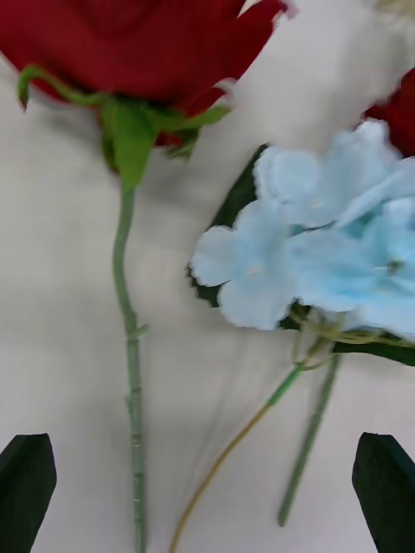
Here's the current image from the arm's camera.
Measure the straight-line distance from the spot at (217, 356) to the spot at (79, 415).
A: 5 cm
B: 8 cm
B: 8 cm
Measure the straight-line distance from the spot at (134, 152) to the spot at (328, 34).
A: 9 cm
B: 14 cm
B: 14 cm
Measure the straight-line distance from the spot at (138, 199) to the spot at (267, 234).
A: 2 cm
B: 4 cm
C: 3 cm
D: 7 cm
D: 7 cm
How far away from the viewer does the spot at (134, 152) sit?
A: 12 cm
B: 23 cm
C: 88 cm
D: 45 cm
A: 12 cm
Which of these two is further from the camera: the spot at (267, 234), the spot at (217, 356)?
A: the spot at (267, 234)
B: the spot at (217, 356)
B: the spot at (217, 356)
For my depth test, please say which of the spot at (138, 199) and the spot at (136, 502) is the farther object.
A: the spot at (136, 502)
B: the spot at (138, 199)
A: the spot at (136, 502)
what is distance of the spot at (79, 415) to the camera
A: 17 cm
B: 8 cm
A: 17 cm
